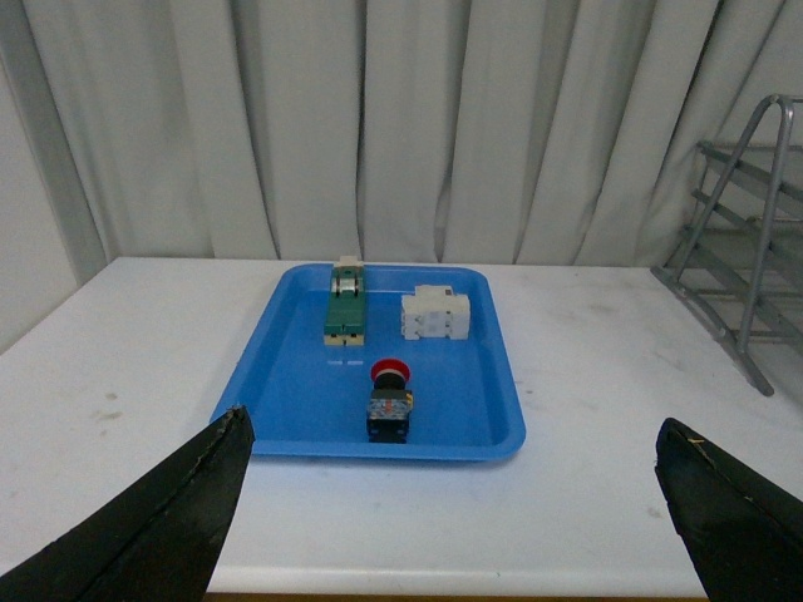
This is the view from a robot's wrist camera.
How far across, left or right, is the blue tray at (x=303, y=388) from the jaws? 0.107 meters to the left
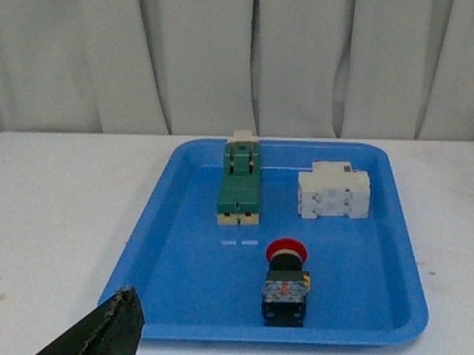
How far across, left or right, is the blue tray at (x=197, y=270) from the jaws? 0.104 meters to the left
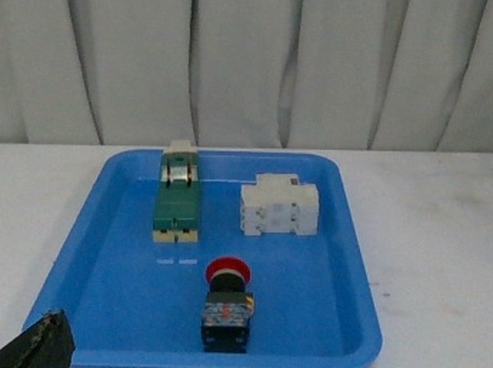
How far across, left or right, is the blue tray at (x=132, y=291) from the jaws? 0.104 meters to the left
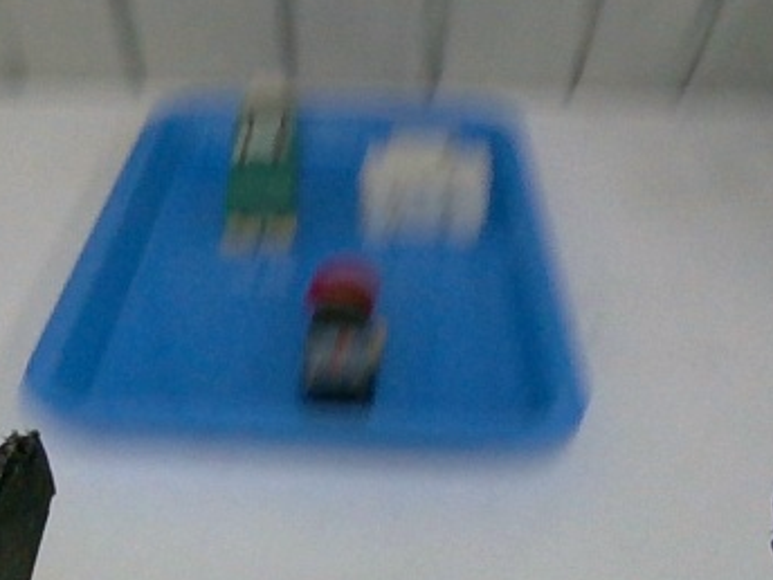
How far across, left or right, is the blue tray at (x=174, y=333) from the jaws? 0.087 meters to the left
